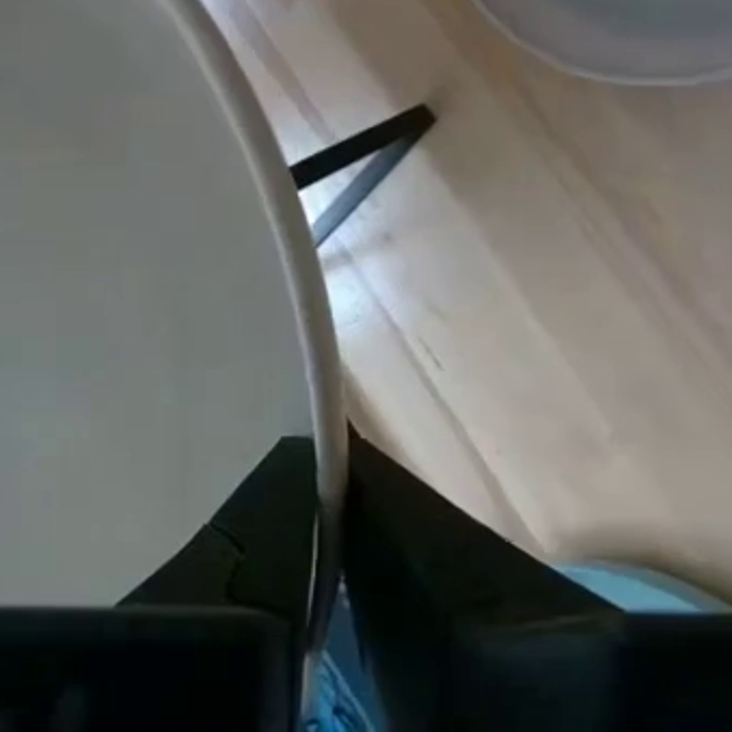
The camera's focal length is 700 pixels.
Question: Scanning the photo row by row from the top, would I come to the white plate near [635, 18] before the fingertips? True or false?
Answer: true

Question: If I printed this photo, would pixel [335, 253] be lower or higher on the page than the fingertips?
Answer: higher

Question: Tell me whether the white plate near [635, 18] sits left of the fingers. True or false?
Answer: false

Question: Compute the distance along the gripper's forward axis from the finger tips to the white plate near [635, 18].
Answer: 7.0in

